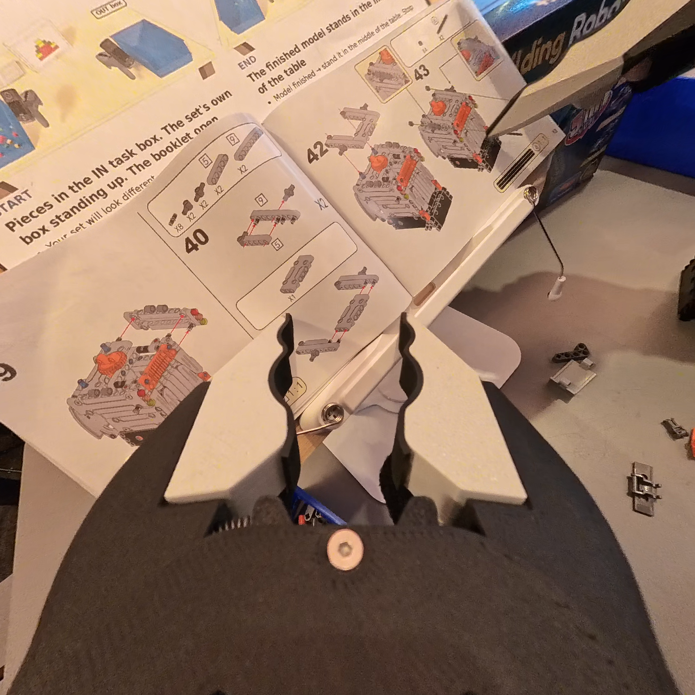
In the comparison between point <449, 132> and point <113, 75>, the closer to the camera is point <113, 75>.
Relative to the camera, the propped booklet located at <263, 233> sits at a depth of 139 millimeters.
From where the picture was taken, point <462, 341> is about 341 millimeters away.
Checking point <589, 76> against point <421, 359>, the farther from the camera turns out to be point <589, 76>.
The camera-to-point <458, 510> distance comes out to 63 millimeters.
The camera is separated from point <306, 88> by 160 millimeters.
